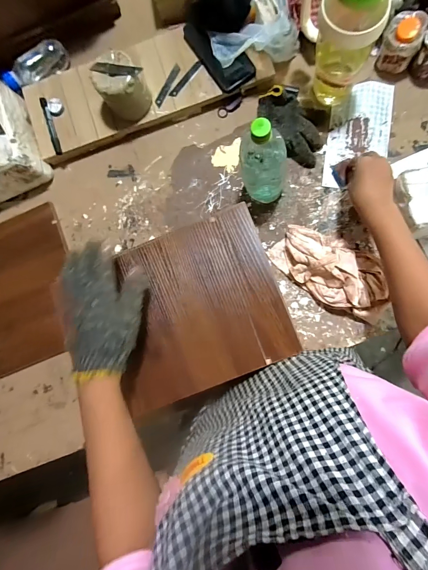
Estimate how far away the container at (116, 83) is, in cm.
59.8
